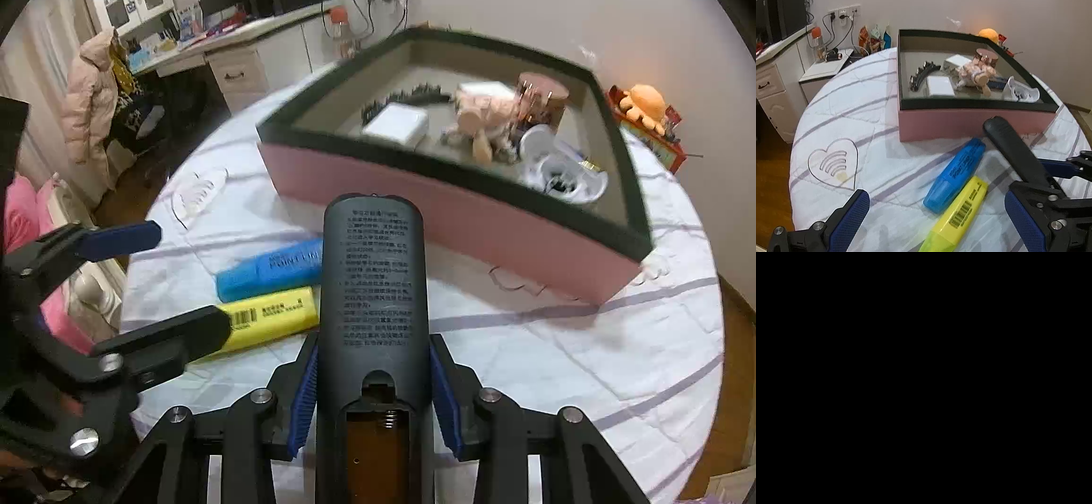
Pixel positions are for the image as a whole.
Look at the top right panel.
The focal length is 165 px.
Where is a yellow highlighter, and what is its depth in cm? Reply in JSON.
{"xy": [953, 221], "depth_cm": 12.9}
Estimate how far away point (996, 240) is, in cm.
13.2
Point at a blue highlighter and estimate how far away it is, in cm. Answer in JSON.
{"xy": [955, 176], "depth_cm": 15.9}
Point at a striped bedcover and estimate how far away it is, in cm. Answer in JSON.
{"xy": [865, 117], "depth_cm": 20.4}
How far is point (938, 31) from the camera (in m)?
0.330
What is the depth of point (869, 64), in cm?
29.7
